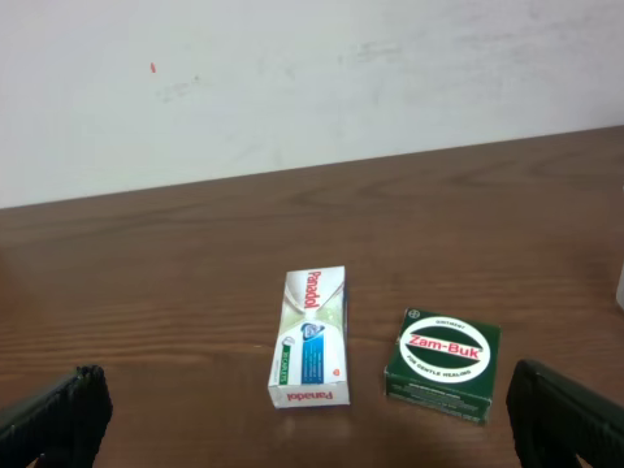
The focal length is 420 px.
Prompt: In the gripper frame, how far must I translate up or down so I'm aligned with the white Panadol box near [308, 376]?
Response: 12.6 cm down

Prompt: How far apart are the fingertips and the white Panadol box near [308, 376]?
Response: around 18.2 cm

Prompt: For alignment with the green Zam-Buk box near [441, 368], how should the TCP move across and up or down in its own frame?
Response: 8.9 cm right and 11.6 cm down

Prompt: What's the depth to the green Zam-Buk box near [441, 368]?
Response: around 26.0 cm

